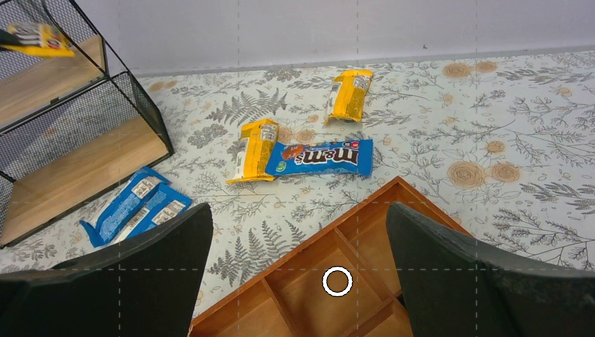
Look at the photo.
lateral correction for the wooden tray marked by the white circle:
right
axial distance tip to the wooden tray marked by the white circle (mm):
31
